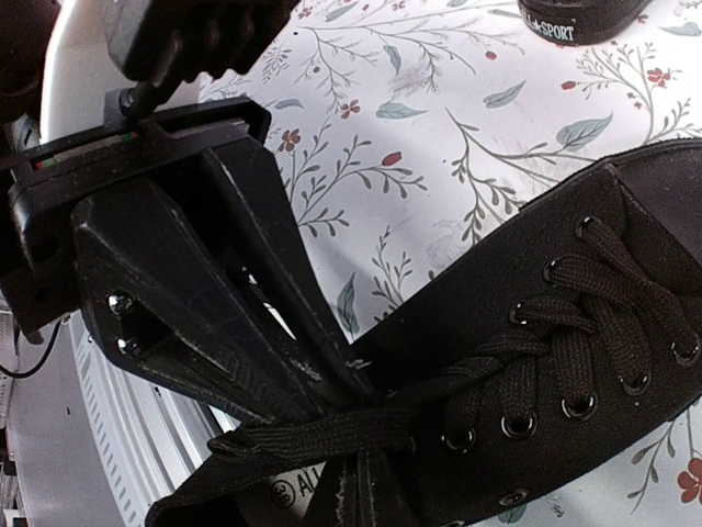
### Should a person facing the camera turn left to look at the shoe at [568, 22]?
yes

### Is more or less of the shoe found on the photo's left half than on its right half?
less

